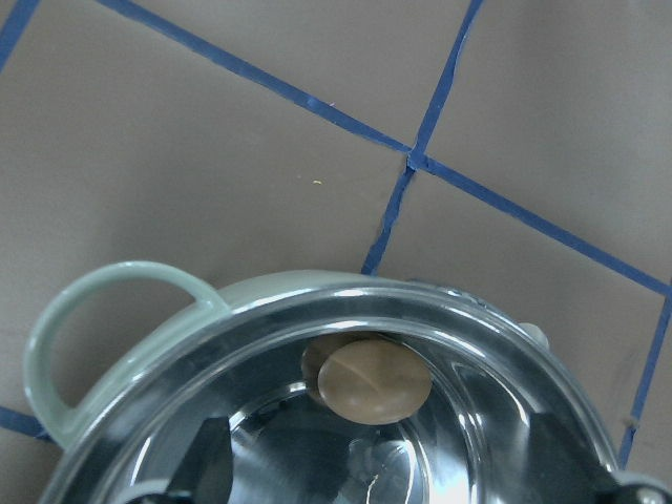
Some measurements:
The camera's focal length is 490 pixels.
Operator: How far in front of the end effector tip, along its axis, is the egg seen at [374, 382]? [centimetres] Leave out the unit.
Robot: 9.0
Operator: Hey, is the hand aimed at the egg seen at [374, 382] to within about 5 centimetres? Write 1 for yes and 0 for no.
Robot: 1
